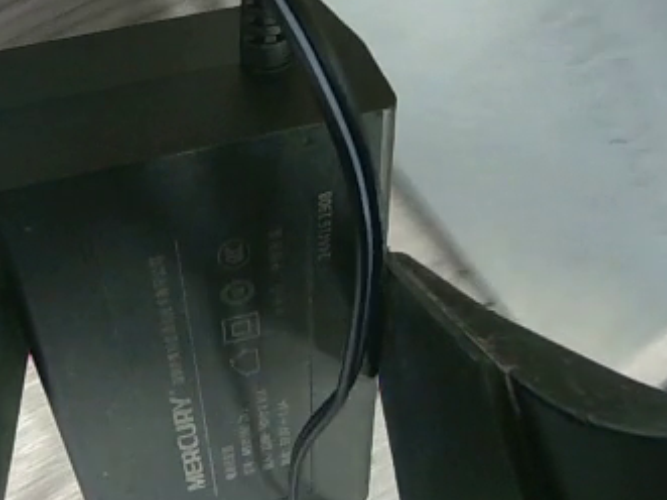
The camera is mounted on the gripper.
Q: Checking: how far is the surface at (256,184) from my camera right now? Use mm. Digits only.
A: 114
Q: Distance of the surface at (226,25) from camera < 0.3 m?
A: yes
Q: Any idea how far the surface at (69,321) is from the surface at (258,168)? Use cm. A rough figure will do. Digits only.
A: 4
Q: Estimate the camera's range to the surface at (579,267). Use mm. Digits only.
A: 215
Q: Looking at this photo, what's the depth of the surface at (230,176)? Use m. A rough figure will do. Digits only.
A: 0.11
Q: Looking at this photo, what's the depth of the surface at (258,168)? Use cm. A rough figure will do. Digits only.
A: 11
